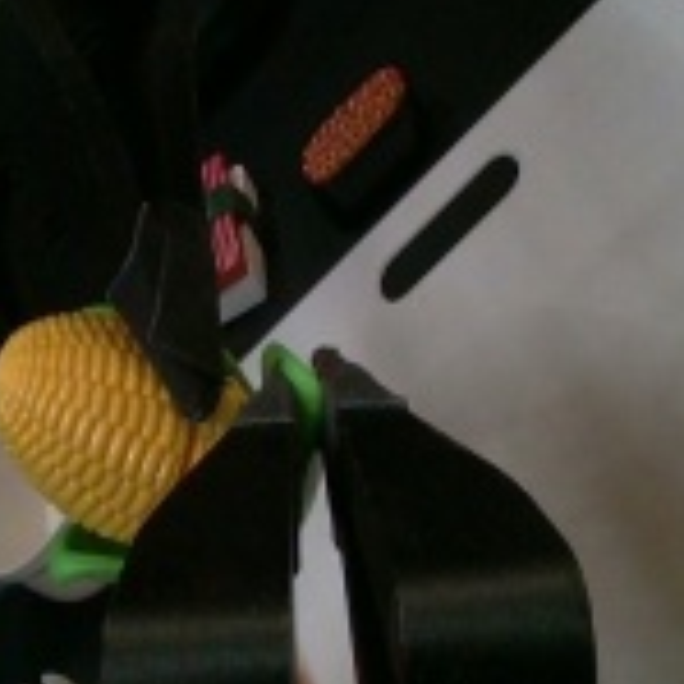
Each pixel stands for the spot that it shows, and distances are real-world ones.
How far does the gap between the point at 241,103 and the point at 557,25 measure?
0.220 meters

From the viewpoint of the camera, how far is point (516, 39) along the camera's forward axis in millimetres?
387

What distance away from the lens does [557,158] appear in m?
0.342

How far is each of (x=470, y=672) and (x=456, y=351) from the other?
0.851 feet

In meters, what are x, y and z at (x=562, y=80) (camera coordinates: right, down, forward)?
(0.109, -0.098, 0.358)

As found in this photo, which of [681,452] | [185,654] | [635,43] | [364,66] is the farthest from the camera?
[364,66]

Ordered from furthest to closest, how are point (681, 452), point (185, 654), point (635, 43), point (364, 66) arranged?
point (364, 66), point (635, 43), point (681, 452), point (185, 654)

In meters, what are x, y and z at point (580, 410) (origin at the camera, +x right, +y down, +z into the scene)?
(0.093, 0.020, 0.290)

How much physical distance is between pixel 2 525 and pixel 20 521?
11mm

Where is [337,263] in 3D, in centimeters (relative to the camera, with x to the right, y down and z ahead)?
(-0.3, -3.2, 38.9)

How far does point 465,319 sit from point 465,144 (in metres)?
0.080

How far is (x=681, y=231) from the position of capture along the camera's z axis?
298mm

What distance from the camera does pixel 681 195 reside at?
0.304 meters

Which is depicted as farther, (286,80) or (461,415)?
(286,80)

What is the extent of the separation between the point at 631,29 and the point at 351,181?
5.75 inches

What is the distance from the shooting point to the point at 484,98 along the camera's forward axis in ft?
1.252

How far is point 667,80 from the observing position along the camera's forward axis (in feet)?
1.076

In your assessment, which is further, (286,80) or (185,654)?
(286,80)

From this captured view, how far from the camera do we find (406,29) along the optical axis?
1.431 ft

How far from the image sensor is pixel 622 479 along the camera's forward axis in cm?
27.3

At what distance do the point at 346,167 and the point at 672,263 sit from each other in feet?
0.516

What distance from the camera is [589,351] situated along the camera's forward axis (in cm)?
29.8

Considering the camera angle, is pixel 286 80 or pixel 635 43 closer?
pixel 635 43
